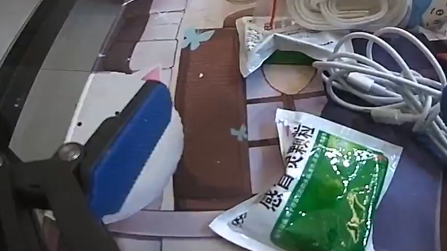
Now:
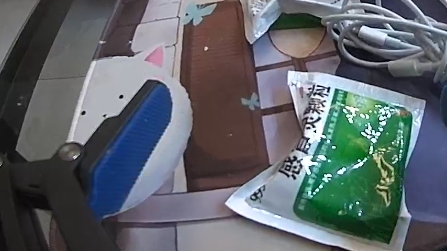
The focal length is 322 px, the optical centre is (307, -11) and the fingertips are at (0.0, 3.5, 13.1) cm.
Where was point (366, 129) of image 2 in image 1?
[343, 171]
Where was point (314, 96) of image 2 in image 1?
[299, 136]
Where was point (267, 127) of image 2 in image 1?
[253, 159]
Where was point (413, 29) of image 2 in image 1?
[398, 82]
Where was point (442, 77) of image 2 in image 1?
[420, 128]
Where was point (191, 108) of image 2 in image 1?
[183, 132]
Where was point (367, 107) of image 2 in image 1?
[346, 150]
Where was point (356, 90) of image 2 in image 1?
[339, 133]
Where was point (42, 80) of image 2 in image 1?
[40, 78]
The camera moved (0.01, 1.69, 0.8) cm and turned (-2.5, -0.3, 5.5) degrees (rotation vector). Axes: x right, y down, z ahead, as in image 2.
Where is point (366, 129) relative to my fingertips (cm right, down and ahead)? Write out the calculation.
In image 1: (343, 171)
Lens distortion: too large to triangulate
Estimated depth ≈ 12.8 cm
Right of the camera ≈ 2.6 cm
Down from the camera ≈ 6.1 cm
Offset = (right, down, depth) - fingertips = (2.6, 6.1, 12.8) - (0.0, 3.5, 13.1) = (2.6, 2.6, -0.3) cm
Between the fingers? no
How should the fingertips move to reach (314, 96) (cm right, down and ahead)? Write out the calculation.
In image 1: (299, 136)
Lens distortion: too large to triangulate
Estimated depth ≈ 13.9 cm
Right of the camera ≈ 0.3 cm
Down from the camera ≈ 4.8 cm
Offset = (right, down, depth) - fingertips = (0.3, 4.8, 13.9) - (0.0, 3.5, 13.1) = (0.3, 1.3, 0.8) cm
Between the fingers? maybe
